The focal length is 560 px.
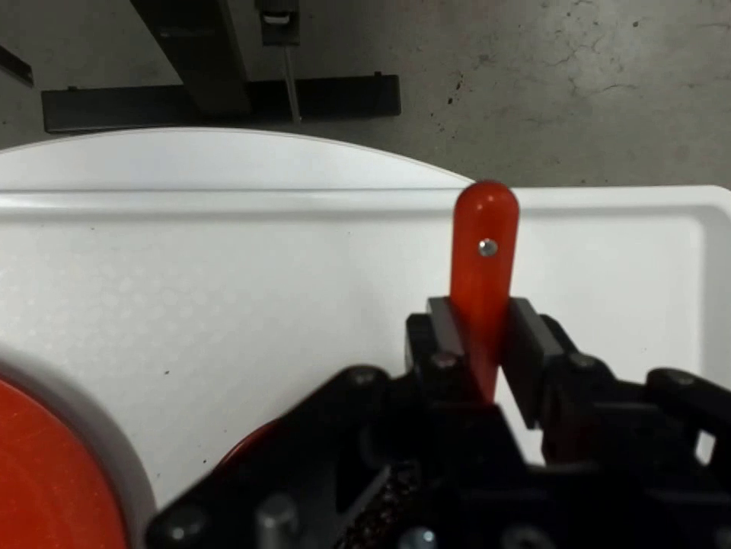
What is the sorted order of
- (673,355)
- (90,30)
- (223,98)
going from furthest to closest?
(90,30) > (223,98) > (673,355)

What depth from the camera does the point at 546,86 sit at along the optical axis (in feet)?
3.914

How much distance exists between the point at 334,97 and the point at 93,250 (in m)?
0.876

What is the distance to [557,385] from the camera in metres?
0.123

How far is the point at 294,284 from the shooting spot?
0.339m

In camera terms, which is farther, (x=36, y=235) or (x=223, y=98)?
(x=223, y=98)

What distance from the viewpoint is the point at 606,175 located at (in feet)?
3.999

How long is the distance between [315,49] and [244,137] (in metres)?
0.875

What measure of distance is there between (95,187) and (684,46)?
52.21 inches

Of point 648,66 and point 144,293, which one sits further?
point 648,66

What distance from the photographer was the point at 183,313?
331 millimetres

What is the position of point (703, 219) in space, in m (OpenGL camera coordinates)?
(0.220, 0.035, -0.360)

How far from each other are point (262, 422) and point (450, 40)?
1032 mm

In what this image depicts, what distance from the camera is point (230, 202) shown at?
1.002 ft

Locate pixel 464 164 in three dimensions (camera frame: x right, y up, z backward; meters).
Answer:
(0.210, 0.233, -1.179)

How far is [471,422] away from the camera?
9.9cm

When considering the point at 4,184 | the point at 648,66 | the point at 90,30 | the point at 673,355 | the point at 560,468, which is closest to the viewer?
the point at 560,468

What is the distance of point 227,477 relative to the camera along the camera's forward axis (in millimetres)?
91

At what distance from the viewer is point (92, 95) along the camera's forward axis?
950mm

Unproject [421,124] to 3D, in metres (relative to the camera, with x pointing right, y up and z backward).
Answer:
(0.117, 0.312, -1.163)

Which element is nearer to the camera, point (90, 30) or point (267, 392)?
point (267, 392)

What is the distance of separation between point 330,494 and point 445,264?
0.258 metres

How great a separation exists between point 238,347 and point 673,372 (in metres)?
0.259
